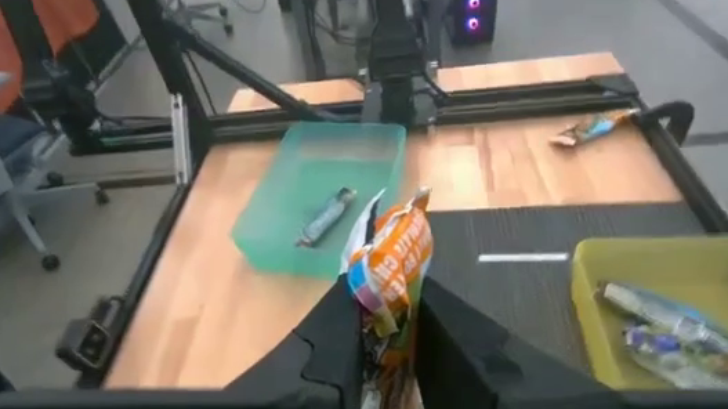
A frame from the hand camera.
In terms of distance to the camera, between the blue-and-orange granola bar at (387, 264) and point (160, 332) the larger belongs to point (160, 332).
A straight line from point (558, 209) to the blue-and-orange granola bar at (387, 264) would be 57.5 cm long.
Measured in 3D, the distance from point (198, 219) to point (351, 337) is 66.9 cm.
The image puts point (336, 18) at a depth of 300.3 cm.
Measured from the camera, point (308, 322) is 7.3 cm away.
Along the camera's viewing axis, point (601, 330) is 41.9 cm out.
